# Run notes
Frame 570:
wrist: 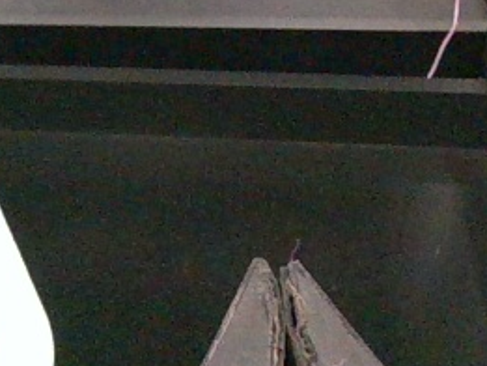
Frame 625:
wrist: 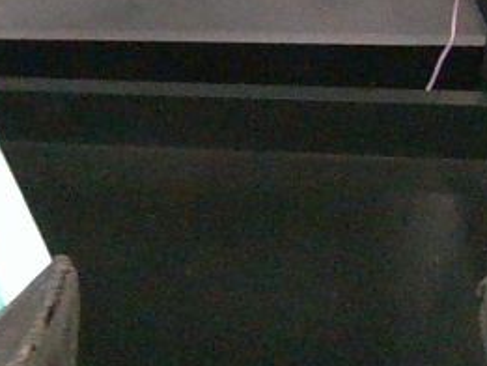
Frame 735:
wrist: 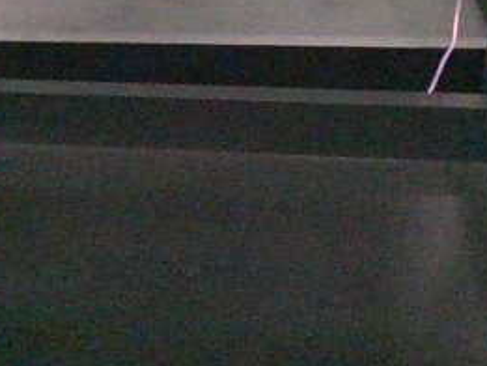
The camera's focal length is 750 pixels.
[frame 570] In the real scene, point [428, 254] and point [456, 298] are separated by 5.1 cm, point to point.
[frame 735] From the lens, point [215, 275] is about 66.8 cm away.
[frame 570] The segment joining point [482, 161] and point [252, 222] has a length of 25.2 cm.
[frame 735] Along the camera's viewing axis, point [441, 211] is 74.0 cm out.
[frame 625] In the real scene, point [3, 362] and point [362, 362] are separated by 54.3 cm, point to point.
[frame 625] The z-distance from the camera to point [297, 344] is 60.6 cm.
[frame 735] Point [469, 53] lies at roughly 84.6 cm from the camera.
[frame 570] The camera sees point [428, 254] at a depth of 66.9 cm.
